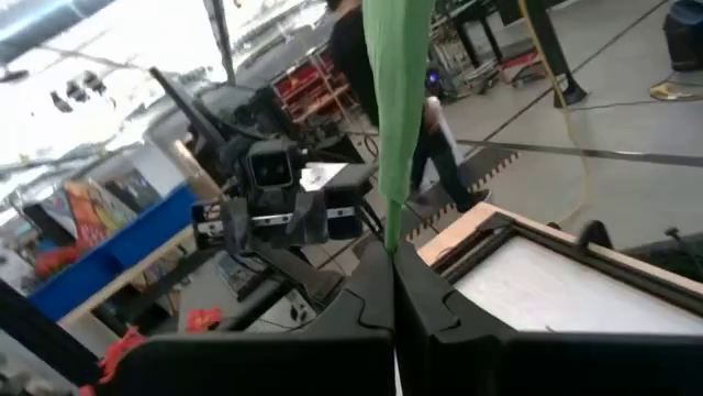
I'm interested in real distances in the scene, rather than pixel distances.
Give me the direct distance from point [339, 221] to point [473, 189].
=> Close to 8.1 ft.
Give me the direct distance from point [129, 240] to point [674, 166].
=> Close to 9.8 ft.
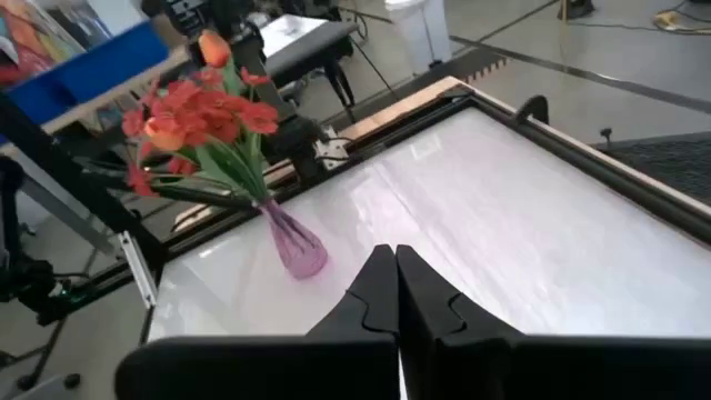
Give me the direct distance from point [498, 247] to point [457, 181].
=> Close to 0.5 ft.
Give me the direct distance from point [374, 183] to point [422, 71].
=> Close to 9.0 ft.
